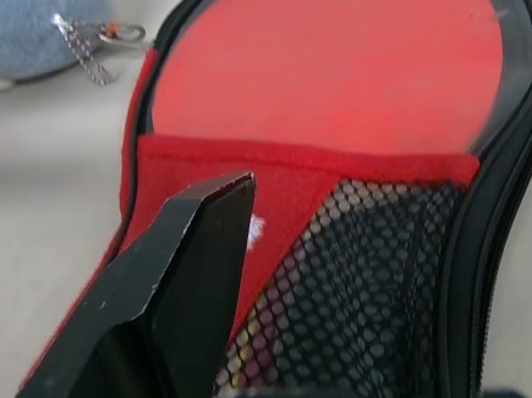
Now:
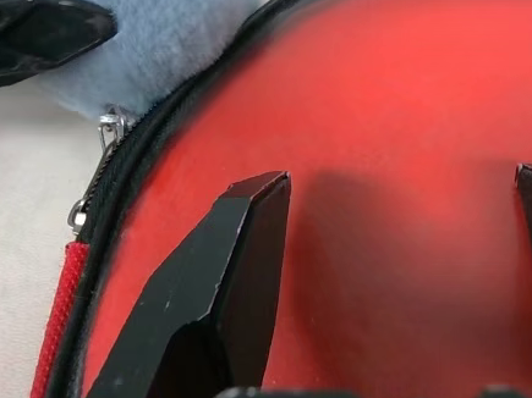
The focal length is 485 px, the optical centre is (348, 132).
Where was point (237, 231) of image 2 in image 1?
on the gripper
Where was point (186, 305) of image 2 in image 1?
on the gripper
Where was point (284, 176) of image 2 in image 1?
on the gripper
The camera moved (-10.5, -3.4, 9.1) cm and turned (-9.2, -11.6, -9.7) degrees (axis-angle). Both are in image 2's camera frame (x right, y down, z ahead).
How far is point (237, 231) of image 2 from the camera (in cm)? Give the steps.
Same point in image 1: it moves with the camera, so can't triangulate
Depth: about 7.2 cm
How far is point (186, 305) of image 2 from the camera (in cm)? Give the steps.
Same point in image 1: it moves with the camera, so can't triangulate
Depth: about 6.1 cm
